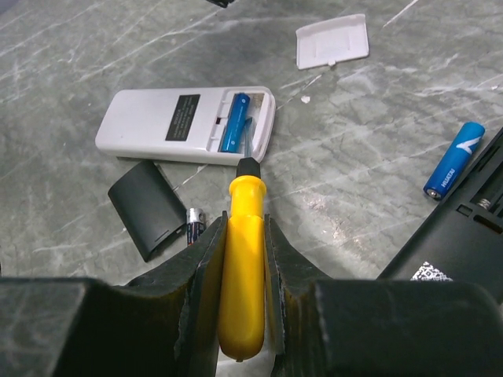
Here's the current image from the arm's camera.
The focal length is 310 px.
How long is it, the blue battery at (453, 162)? 4.5 cm
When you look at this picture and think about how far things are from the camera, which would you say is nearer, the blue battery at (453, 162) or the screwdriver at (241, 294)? the screwdriver
